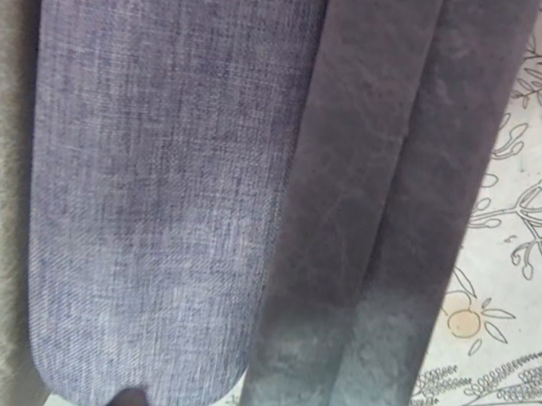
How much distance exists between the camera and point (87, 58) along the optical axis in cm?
12.6

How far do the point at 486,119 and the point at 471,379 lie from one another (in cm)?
12.8

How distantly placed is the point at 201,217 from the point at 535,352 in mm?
127

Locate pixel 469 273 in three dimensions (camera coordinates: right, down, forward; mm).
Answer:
(67, 21, 177)

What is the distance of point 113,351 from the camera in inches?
5.94

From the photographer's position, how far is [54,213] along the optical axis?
139 mm

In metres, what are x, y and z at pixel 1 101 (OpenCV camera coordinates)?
(-0.061, -0.023, 0.134)

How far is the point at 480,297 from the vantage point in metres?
0.180

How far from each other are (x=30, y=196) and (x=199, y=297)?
0.153ft

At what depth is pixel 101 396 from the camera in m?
0.158

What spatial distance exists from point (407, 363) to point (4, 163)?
0.102m

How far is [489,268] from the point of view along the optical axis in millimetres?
176

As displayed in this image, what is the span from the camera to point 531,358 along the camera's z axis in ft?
0.614

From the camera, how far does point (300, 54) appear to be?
0.124 meters

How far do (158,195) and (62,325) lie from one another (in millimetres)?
41

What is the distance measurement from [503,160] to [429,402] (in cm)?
8.8

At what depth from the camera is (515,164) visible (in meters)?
0.161

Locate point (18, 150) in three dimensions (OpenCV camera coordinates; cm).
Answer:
(-5.9, -1.3, 13.9)
